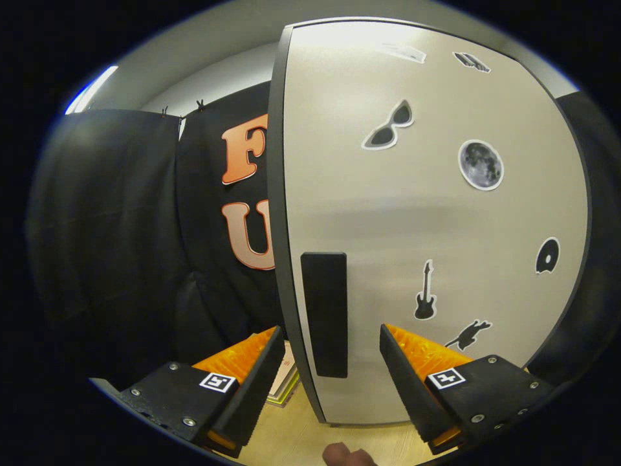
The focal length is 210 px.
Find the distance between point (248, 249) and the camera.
79.6 centimetres
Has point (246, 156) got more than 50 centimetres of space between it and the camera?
Yes
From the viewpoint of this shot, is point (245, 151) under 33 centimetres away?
No
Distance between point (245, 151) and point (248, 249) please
44.0 centimetres
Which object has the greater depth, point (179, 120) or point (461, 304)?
Point (179, 120)
